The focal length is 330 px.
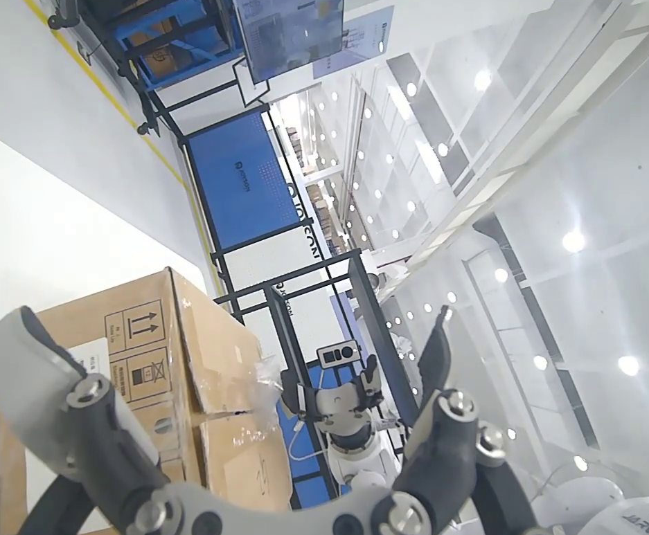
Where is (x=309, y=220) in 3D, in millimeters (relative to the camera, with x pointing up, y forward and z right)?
(457, 3303, -153)

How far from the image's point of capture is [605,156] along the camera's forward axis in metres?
4.41

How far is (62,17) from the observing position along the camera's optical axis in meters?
1.66

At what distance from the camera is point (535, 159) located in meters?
5.25

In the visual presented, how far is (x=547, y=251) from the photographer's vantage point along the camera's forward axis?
5120 millimetres

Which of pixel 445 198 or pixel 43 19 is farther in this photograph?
pixel 445 198

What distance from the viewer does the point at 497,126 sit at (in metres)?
5.03

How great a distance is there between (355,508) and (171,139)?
12.526 ft

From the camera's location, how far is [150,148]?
8.455ft

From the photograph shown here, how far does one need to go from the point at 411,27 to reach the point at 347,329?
306.6 cm

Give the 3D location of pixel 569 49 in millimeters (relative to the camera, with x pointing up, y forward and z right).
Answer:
(2485, 4101, 2786)

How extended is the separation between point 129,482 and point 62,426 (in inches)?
1.01

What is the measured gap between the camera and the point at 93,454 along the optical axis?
5.9 cm

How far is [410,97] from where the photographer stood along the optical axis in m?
5.54

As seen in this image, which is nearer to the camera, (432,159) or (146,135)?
(146,135)

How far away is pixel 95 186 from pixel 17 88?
499mm

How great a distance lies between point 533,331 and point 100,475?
243.74 inches

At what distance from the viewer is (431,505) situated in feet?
0.20

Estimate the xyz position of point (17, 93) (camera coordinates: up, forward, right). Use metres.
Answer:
(0.711, 1.163, -1.213)

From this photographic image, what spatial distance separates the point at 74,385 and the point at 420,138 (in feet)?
20.65

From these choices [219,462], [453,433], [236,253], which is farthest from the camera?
[236,253]

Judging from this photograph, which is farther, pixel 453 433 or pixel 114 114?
pixel 114 114

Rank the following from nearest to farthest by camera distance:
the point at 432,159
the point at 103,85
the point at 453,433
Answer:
the point at 453,433 < the point at 103,85 < the point at 432,159
